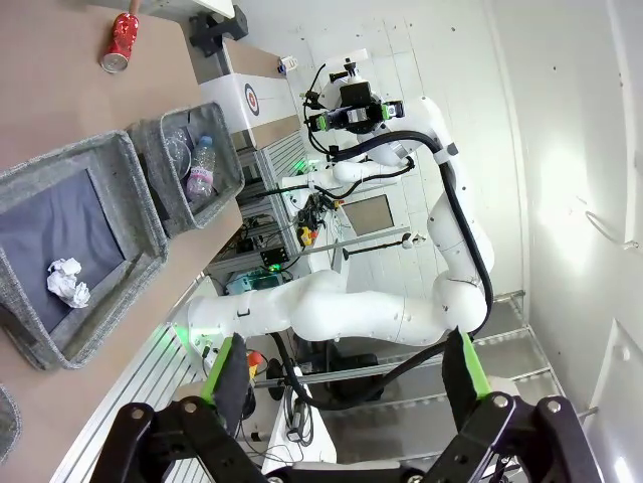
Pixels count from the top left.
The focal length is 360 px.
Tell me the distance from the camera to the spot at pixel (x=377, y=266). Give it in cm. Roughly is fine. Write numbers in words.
Three hundred seventy-nine centimetres.

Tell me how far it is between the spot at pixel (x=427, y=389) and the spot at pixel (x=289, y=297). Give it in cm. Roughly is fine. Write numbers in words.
Two hundred eighty-seven centimetres.

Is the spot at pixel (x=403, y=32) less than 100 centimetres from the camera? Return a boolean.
False

